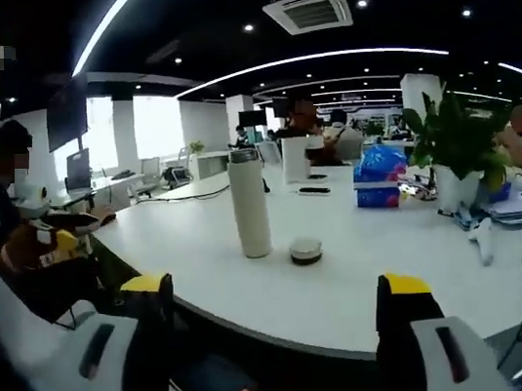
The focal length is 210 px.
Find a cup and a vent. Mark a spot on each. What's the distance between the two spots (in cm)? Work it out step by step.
Cup: at (248, 204), depth ~ 37.6 cm
Vent: at (308, 10), depth ~ 191.9 cm
Difference across the image ~ 235.1 cm
Depth difference = 191.9 - 37.6 = 154.3 cm
Straight-line distance = sqrt(difference across the image**2 + depth difference**2) = sqrt(235.1**2 + 154.3**2) = 281.2 cm
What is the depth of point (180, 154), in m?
3.546
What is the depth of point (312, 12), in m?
1.968
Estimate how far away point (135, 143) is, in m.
4.510
